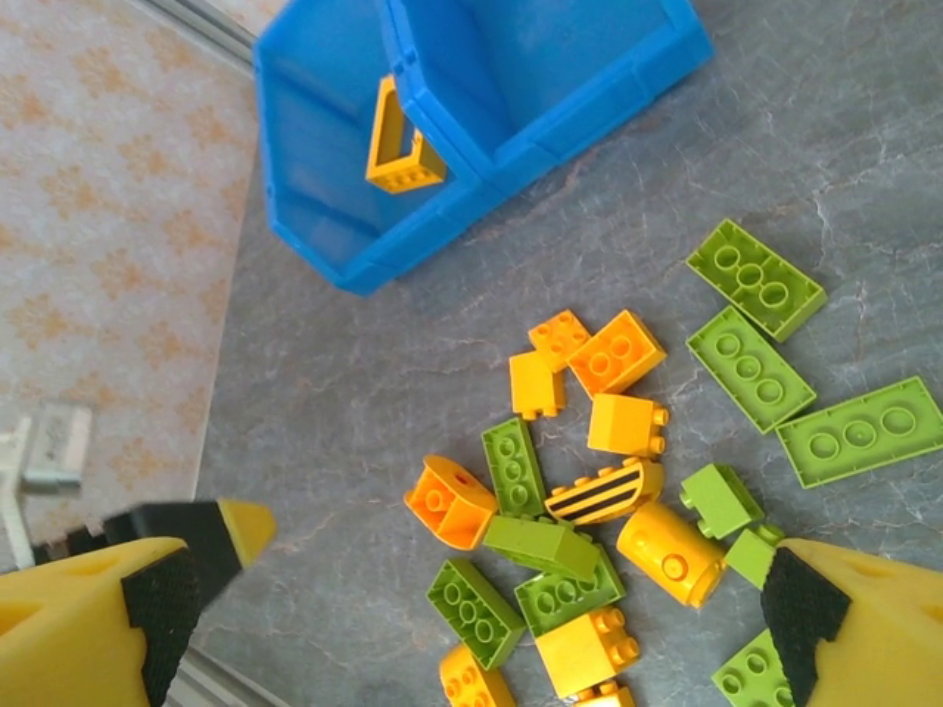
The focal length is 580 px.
What's the real length of the lime green brick at (x=486, y=622), longest dimension (inches)? Format: JSON
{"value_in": 3}
Could you check which is nearer to the camera, the blue bin at (x=512, y=84) or the lime green brick at (x=486, y=622)? Format: JSON
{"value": "lime green brick"}
